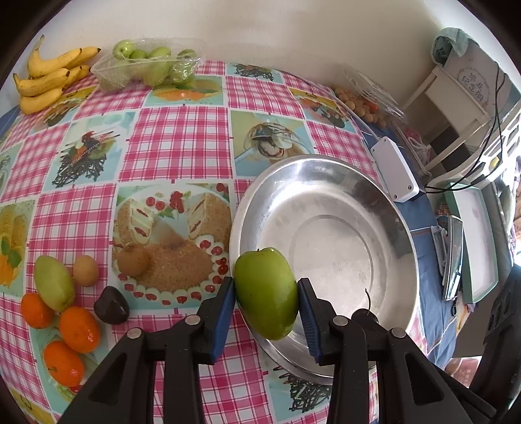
how wide would u say the green fruit @ (x=264, y=280) is
Answer in cm. Round it.
3

Which one is deeper in the image, the green fruit @ (x=264, y=280) or the large metal platter?
large metal platter

